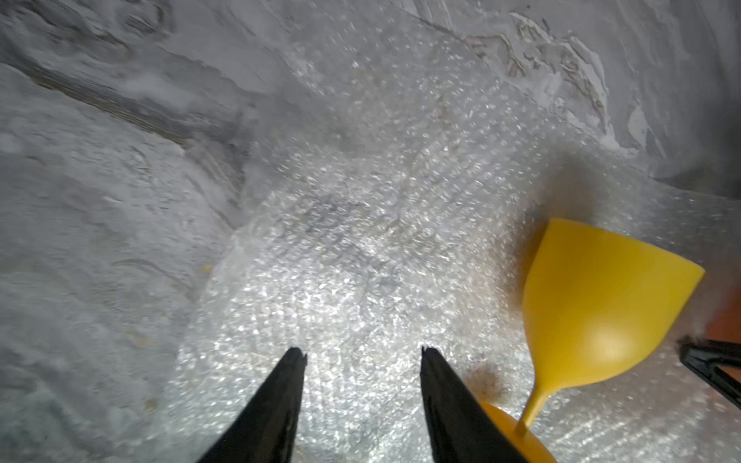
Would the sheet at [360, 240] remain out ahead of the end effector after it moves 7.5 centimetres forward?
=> Yes
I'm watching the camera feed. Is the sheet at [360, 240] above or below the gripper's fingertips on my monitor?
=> Above
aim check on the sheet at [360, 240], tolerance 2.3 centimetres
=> Yes
